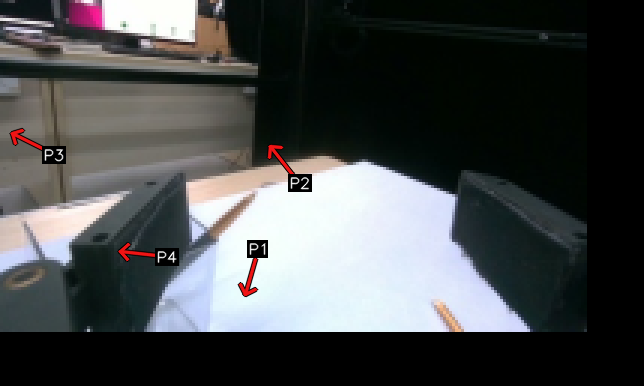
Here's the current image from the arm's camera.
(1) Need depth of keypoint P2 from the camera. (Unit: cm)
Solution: about 160.0 cm
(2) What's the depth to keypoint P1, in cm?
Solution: about 27.6 cm
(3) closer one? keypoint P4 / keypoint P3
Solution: keypoint P4
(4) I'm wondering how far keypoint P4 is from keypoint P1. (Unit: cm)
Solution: about 23.5 cm
